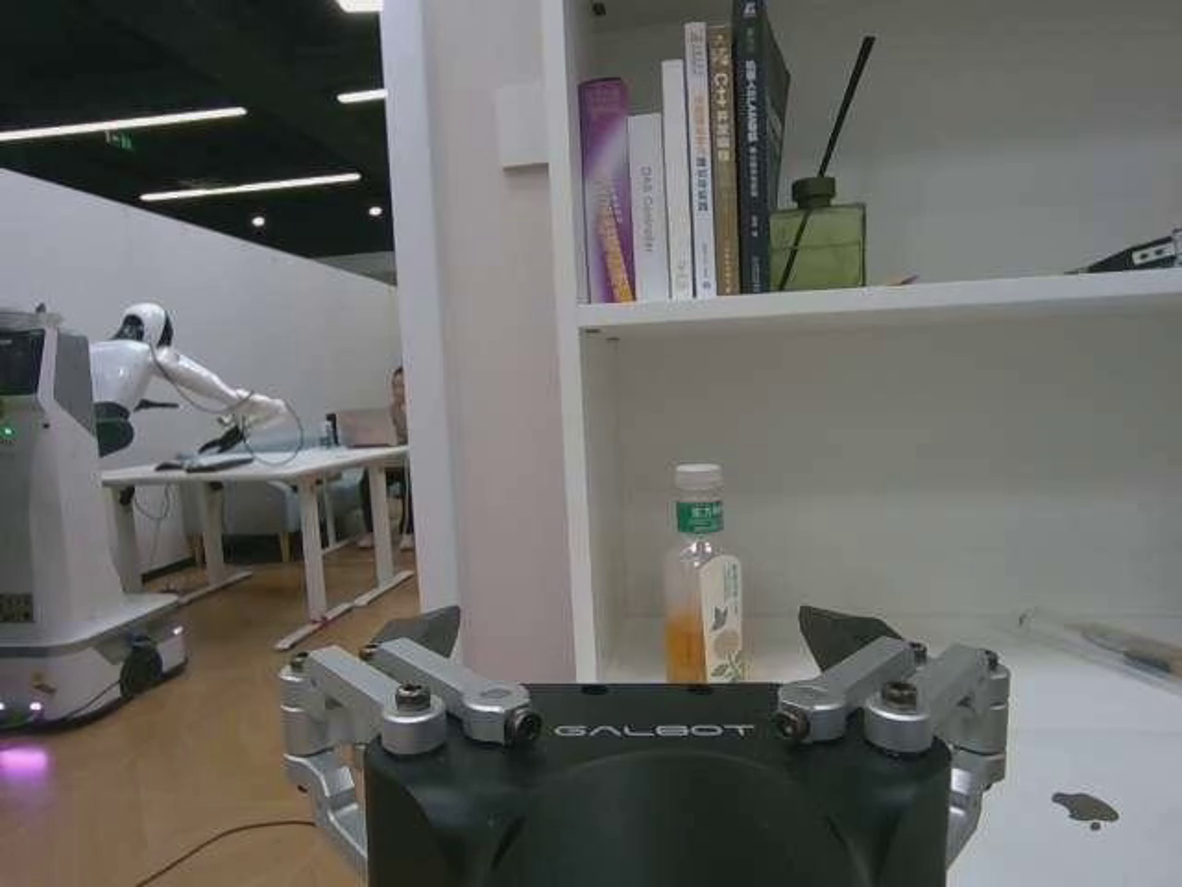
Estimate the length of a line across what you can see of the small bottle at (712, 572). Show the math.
Physical size ~ 6.7 cm
Opposite edges: (664, 574), (740, 571)
Apparent size = sqrt((740 - 664)**2 + (574 - 571)**2) = 76 px
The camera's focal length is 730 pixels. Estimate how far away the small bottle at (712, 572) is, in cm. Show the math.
Depth = focal length * physical size / apparent size = 730 * 6.7 / 76 = 64.4 cm
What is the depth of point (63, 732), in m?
2.317
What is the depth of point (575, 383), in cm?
61.5
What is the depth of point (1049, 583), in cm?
80.1
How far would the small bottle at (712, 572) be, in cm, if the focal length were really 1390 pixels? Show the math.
Depth = focal length * physical size / apparent size = 1390 * 6.7 / 76 = 122.5 cm
